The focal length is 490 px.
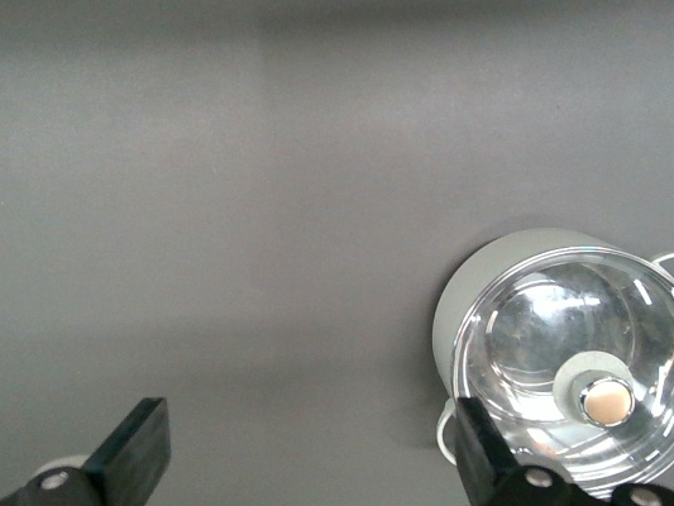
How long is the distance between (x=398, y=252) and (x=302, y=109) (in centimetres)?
20.3

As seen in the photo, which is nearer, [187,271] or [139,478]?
[139,478]

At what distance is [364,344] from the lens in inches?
23.94

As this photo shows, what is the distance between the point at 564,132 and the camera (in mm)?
556

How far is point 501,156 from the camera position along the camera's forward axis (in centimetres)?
56.5

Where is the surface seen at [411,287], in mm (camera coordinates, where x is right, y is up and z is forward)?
(90, -42, 594)

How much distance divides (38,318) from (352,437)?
1.411ft

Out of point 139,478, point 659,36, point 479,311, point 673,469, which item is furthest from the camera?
point 673,469

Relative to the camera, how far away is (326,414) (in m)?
0.625

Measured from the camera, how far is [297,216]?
587 mm

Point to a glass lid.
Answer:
(583, 373)

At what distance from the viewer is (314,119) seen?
0.568 metres

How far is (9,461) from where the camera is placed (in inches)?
25.87

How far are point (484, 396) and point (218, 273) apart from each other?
340mm

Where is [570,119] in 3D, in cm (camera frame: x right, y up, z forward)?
(26.7, 15.3, 55.4)

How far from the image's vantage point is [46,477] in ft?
0.356

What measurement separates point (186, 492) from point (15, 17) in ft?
2.068

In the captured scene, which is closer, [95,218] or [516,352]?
[516,352]
